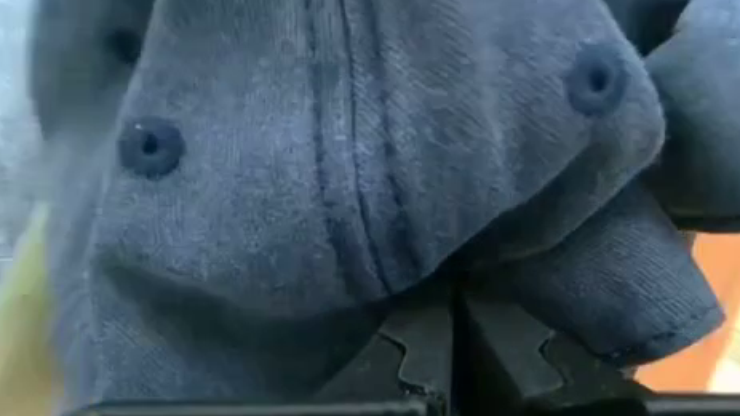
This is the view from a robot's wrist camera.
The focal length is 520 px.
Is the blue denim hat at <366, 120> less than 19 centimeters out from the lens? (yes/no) Yes
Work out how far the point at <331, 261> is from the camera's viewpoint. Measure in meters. 0.091 meters
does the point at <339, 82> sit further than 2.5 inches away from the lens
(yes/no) Yes
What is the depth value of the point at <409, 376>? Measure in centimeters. 6.3 centimeters
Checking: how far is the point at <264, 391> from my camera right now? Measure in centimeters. 10.6 centimeters
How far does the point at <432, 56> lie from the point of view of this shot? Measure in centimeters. 8.6 centimeters
